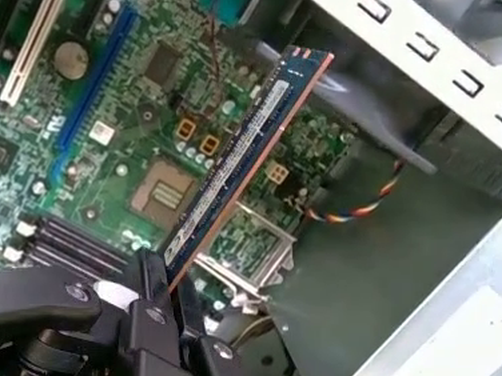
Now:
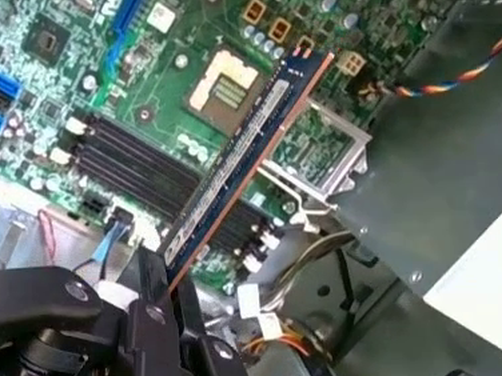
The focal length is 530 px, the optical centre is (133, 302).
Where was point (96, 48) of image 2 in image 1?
[44, 159]
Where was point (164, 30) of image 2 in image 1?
[105, 143]
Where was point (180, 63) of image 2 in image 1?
[121, 171]
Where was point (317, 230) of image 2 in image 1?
[255, 311]
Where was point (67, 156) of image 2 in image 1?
[19, 254]
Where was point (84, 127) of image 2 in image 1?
[33, 229]
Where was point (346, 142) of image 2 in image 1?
[277, 237]
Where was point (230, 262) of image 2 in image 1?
hidden
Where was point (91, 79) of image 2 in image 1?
[40, 185]
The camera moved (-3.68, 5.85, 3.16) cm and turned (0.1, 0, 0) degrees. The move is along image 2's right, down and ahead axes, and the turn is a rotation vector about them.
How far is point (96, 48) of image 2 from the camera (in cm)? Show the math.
Same point in image 1: (44, 159)
Lens distortion: small
With the camera's turn undone = (44, 159) rotated by (-0.1, 0, 0) degrees = (44, 160)
Disparity in y = 160 - 48 = 112 px
Pixels from centre = 160 - 302 = -142 px
Depth = (focal length * move down - pixels from centre * move ahead) / disparity = (530 * 5.85 - (-142) * 3.16) / 112 = (3100.5 - (-448.72)) / 112 = 3549.22 / 112 = 31.7 cm
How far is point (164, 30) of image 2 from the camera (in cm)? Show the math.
Same point in image 1: (105, 143)
Lens distortion: small
With the camera's turn undone = (105, 143) rotated by (-0.1, 0, 0) degrees = (105, 144)
Disparity in y = 144 - 30 = 114 px
Pixels from centre = 144 - 302 = -158 px
Depth = (focal length * move down - pixels from centre * move ahead) / disparity = (530 * 5.85 - (-158) * 3.16) / 114 = (3100.5 - (-499.28)) / 114 = 3599.78 / 114 = 31.6 cm
